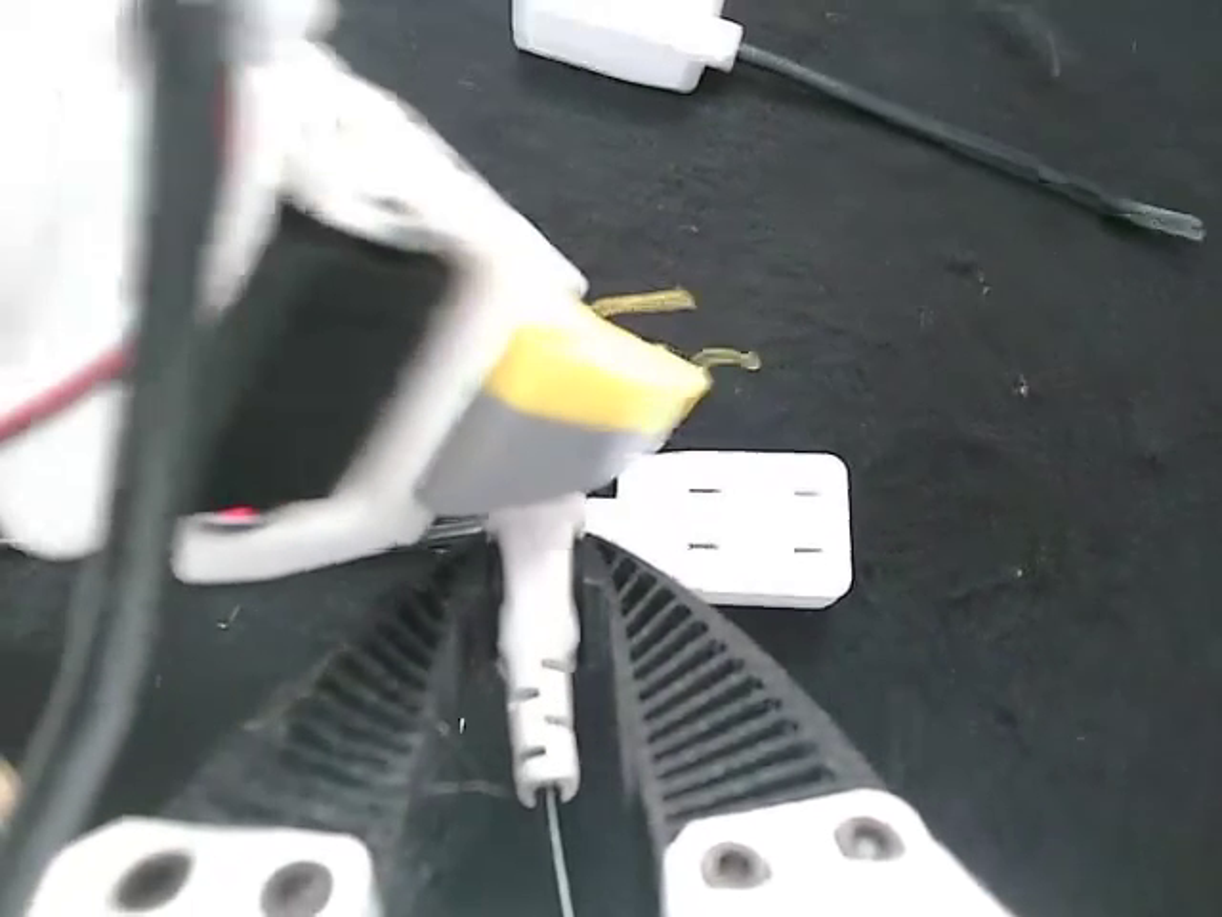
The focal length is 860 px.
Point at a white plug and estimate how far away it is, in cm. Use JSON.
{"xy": [652, 42], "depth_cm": 22.7}
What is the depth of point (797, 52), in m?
0.246
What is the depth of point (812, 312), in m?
0.220
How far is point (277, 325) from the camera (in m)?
0.081
